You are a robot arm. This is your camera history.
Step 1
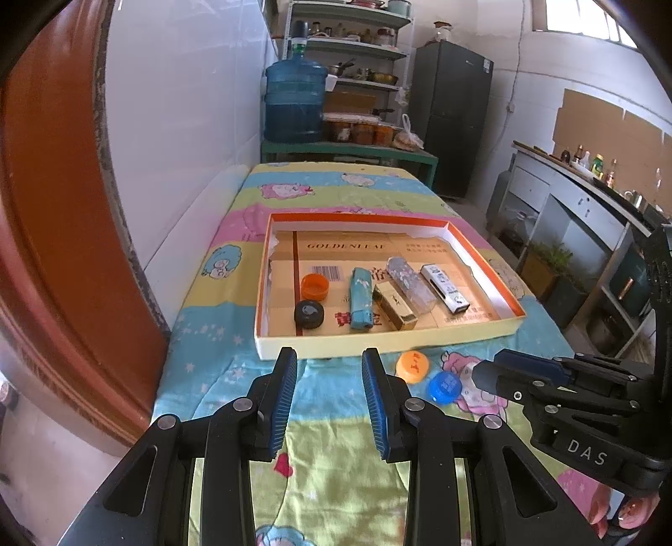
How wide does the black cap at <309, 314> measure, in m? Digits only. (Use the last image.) 0.029
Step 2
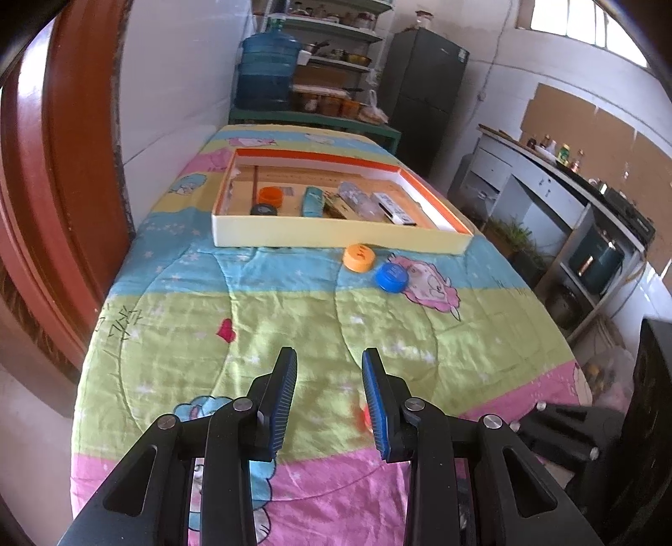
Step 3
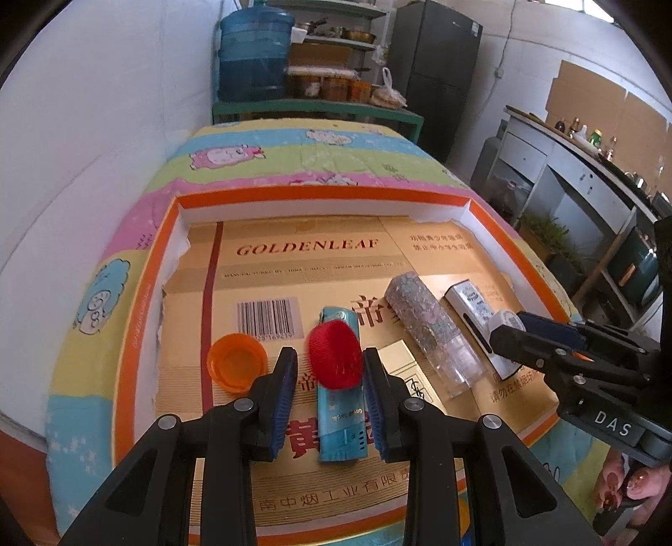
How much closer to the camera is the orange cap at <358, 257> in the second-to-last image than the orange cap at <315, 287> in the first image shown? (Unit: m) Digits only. 0.049
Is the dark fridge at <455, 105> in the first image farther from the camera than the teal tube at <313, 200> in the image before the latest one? Yes
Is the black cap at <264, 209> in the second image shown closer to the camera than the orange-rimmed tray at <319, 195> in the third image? No
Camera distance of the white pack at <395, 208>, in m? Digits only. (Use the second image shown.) 0.331
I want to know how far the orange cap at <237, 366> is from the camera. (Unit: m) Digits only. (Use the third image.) 0.117
